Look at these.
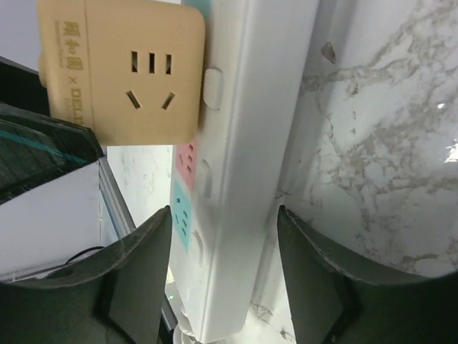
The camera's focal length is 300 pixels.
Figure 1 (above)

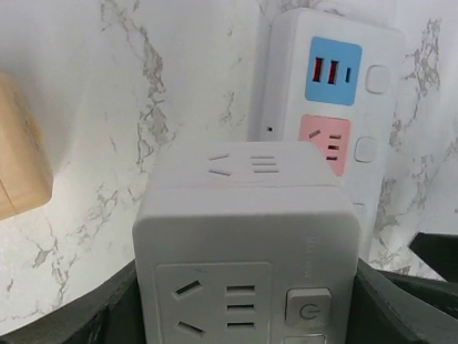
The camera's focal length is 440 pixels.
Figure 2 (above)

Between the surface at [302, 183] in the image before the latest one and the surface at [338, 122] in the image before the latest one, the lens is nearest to the surface at [338, 122] in the image before the latest one.
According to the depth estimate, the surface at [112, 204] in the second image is 24.8 centimetres from the camera.
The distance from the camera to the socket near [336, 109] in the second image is 25.2 centimetres.
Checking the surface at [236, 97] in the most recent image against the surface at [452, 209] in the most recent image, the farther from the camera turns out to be the surface at [452, 209] in the most recent image.
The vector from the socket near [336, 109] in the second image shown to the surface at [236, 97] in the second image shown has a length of 5.9 centimetres.
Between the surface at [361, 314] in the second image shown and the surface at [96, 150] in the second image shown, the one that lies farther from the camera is the surface at [96, 150] in the second image shown.
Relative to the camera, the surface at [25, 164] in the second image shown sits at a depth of 17.8 centimetres.
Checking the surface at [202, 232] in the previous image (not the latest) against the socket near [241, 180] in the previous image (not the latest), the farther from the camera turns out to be the surface at [202, 232] in the previous image (not the latest).
